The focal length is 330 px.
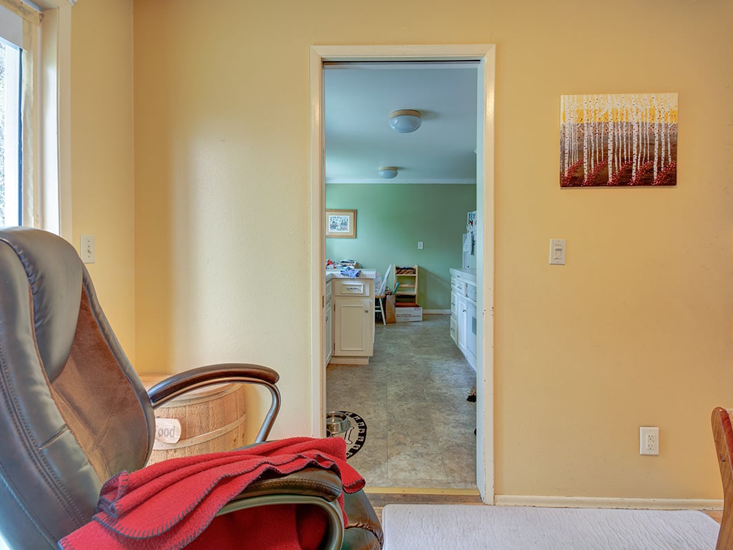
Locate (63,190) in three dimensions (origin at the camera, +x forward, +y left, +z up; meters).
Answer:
(1.22, 1.13, 0.32)

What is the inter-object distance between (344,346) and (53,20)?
288 centimetres

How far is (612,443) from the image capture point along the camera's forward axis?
1485mm

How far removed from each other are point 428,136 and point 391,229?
97.4 inches

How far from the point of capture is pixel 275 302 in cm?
157

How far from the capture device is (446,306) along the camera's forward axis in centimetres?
596

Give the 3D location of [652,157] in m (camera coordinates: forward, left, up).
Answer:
(1.45, -1.28, 0.53)

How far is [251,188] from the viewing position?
156 cm

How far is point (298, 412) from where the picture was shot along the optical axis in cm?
157

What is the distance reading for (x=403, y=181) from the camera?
578 centimetres

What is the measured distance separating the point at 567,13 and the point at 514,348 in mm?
1521

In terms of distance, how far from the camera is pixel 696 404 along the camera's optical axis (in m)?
1.47

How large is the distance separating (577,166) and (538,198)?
0.22 meters

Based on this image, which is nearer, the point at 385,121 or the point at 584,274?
the point at 584,274

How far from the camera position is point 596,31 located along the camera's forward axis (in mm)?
1452

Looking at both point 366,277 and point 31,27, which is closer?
point 31,27

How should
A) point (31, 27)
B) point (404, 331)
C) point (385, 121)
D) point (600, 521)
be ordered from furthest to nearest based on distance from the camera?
point (404, 331)
point (385, 121)
point (600, 521)
point (31, 27)

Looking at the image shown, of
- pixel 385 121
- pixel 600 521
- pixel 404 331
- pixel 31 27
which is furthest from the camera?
pixel 404 331

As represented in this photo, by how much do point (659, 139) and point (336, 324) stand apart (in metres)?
2.72

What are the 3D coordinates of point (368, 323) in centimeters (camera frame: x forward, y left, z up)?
(335, -2, -50)

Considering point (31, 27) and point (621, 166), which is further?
point (621, 166)

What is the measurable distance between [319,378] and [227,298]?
58cm

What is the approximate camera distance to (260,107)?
154 cm
